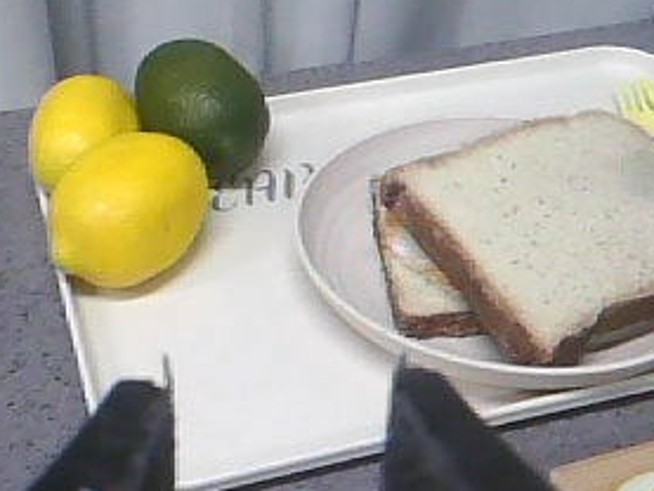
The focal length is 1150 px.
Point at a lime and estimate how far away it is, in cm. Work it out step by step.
Location: (194, 90)
Endpoints: (144, 57), (260, 146)
Apparent size = sqrt((260 - 144)^2 + (146 - 57)^2) = 146 px
Physical size: about 7.6 cm
Depth = focal length * physical size / apparent size = 1150 * 7.6 / 146 = 59.9 cm
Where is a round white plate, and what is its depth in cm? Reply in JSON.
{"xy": [336, 244], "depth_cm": 55.7}
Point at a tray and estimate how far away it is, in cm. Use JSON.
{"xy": [279, 385], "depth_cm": 47.8}
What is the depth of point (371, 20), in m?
0.721
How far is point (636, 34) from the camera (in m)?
0.744
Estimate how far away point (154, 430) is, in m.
0.102
